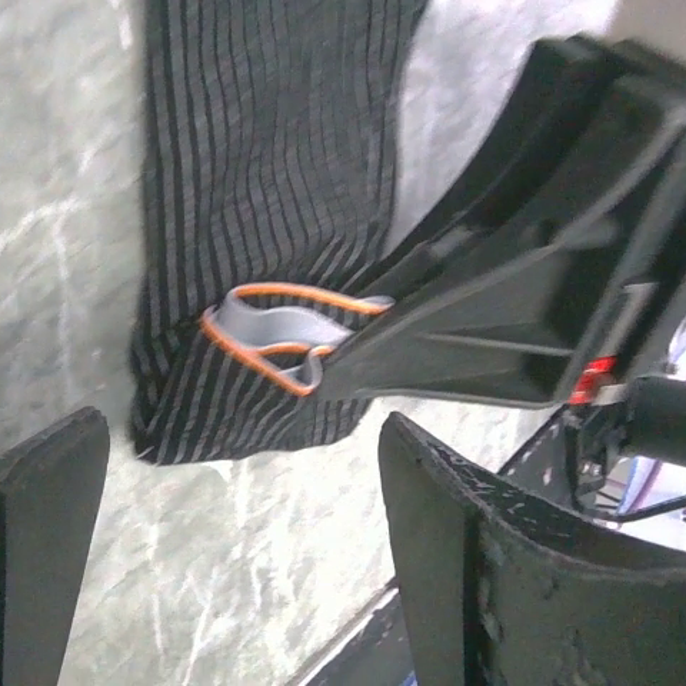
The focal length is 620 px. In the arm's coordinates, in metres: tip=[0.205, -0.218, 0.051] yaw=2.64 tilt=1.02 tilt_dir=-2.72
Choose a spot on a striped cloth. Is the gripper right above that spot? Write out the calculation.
Striped cloth: pixel (273, 72)
Where the gripper would land: (143, 391)
Gap right in the image ≈ 0.038 m
Gap up in the image ≈ 0.094 m
Image right, in the arm's axes = (cos(yaw), sin(yaw)) = (cos(2.64), sin(2.64)) = (-0.877, 0.481)
Image up, in the arm's axes = (-sin(yaw), cos(yaw)) = (-0.481, -0.877)
Move = gap right × image right + gap up × image up = 0.038 × (-0.877, 0.481) + 0.094 × (-0.481, -0.877) = (-0.079, -0.064) m
New position = tip + move = (0.205, -0.218) + (-0.079, -0.064) = (0.126, -0.282) m
Distance to move = √((-0.079)² + (-0.064)²) = 0.102 m
Lined up (within 0.02 m)? 0.102 ≥ 0.02, so no
